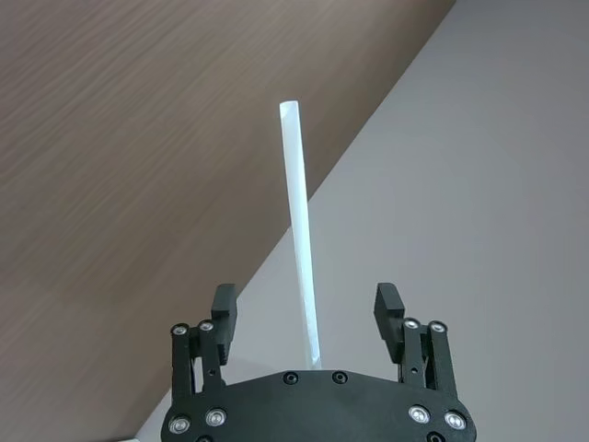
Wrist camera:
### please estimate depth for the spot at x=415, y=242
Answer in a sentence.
Its depth is about 611 mm.

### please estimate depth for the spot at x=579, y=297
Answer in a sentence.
Its depth is about 487 mm.

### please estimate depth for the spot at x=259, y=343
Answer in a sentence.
Its depth is about 648 mm.

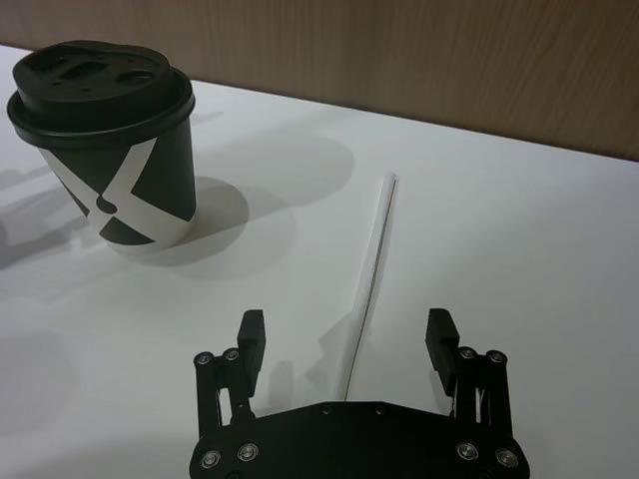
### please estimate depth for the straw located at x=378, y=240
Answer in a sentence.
Its depth is about 273 mm.

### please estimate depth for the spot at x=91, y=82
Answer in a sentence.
Its depth is about 191 mm.

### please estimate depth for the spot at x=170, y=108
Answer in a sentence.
Its depth is about 197 mm.

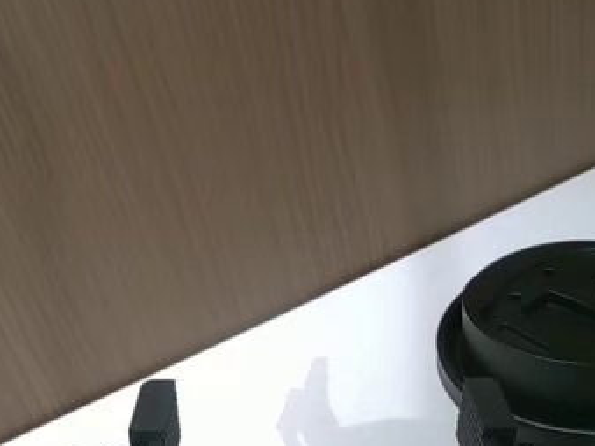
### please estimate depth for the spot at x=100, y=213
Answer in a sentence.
Its depth is about 355 mm.

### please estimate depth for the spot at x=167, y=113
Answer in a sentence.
Its depth is about 354 mm.

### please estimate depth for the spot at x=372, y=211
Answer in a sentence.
Its depth is about 434 mm.

